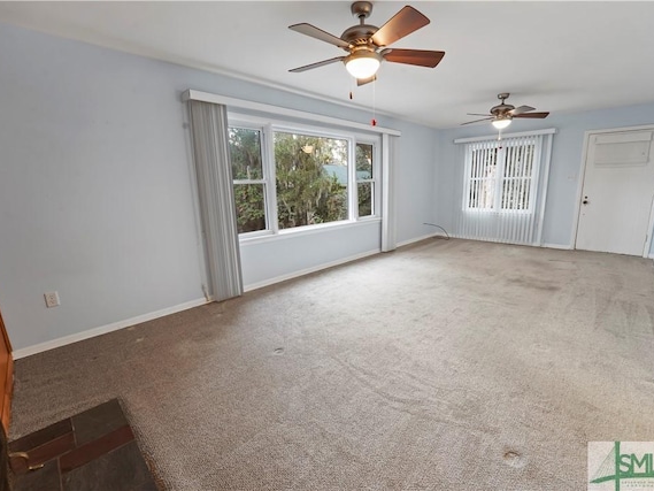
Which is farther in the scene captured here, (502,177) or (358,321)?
(502,177)

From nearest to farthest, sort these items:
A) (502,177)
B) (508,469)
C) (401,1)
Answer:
(508,469)
(401,1)
(502,177)

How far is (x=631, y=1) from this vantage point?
74.8 inches

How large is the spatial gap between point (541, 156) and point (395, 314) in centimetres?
450

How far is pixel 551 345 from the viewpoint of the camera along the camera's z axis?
235 centimetres

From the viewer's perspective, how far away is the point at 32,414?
188cm

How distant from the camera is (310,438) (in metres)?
1.61

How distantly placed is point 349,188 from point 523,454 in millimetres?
4064

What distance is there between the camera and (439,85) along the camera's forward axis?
3592 millimetres

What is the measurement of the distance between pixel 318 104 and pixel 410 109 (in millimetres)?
1588

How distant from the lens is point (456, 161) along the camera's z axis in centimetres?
645

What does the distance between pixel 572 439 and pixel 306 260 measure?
3.33 m

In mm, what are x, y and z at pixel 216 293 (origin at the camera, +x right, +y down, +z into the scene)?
(-1172, 515, 3411)

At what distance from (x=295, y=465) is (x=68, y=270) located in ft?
7.76

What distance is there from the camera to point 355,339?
2.56 meters

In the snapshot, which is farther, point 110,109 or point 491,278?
point 491,278

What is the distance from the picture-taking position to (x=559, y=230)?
5.46 meters

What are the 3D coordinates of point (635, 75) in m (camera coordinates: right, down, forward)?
(3.29, -1.81, 3.23)

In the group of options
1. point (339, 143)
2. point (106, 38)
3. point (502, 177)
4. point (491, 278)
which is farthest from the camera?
point (502, 177)

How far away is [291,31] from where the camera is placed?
2.34 m

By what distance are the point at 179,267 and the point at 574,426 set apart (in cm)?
327

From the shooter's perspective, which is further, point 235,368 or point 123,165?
point 123,165

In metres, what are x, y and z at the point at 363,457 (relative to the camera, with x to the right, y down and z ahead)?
(0.18, 1.00, 1.49)
